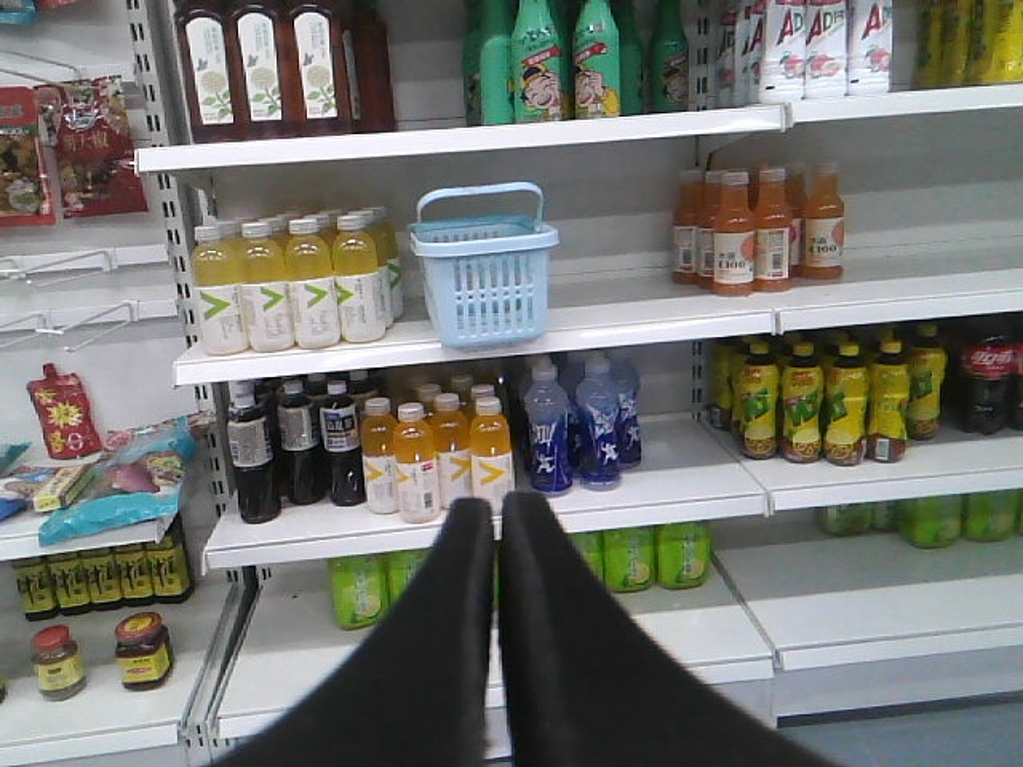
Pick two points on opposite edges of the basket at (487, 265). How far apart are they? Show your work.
True size ≈ 16.6 cm
Edges: (424, 271), (547, 260)
Size in pixels = √((547 - 424)² + (271 - 260)²) = 123 px
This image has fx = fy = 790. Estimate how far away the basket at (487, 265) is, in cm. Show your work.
Distance = focal length × true size / size in pixels = 790 × 16.6 / 123 = 106.6 cm
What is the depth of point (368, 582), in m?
1.374
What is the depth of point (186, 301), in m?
1.389
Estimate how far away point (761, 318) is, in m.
1.170
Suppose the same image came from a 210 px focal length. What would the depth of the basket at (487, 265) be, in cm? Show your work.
Distance = focal length × true size / size in pixels = 210 × 16.6 / 123 = 28.3 cm
